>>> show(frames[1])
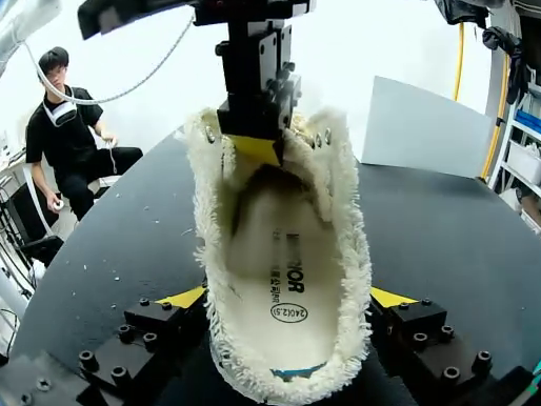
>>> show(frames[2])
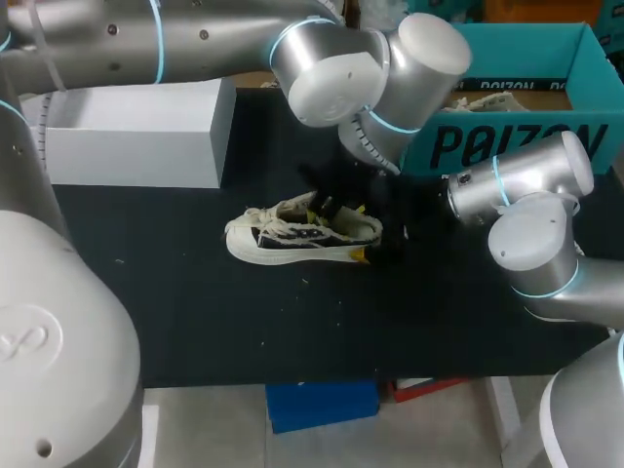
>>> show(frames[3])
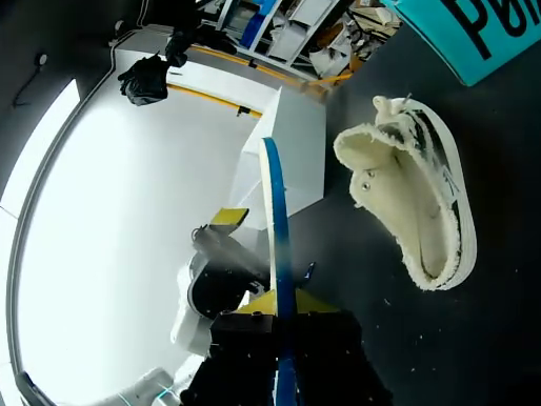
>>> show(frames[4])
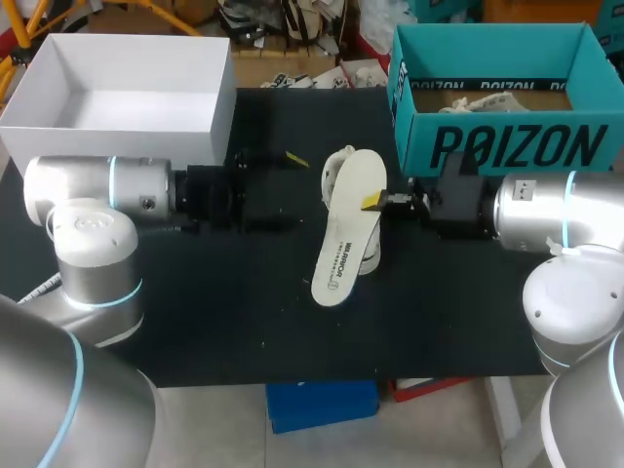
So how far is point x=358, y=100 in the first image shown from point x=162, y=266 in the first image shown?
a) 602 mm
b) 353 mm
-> b) 353 mm
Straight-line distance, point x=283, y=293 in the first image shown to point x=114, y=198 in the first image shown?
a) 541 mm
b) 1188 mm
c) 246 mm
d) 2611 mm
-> c) 246 mm
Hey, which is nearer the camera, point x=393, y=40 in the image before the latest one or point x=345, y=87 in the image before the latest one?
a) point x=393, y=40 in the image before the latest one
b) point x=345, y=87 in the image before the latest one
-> a) point x=393, y=40 in the image before the latest one
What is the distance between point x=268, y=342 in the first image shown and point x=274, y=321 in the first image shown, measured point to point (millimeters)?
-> 12 mm
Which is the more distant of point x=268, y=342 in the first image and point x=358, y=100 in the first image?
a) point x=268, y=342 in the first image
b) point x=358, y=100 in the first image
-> b) point x=358, y=100 in the first image
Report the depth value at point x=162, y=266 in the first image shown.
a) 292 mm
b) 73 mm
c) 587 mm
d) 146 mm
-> d) 146 mm
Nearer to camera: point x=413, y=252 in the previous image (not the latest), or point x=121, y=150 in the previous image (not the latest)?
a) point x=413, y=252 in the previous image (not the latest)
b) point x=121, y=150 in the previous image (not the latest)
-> a) point x=413, y=252 in the previous image (not the latest)
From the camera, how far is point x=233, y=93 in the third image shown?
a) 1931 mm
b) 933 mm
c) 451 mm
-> a) 1931 mm
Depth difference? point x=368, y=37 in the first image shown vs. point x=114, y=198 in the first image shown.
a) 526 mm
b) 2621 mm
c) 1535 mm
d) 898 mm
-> d) 898 mm
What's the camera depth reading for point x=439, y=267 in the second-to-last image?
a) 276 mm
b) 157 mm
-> b) 157 mm
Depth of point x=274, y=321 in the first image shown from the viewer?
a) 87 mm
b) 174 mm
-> a) 87 mm
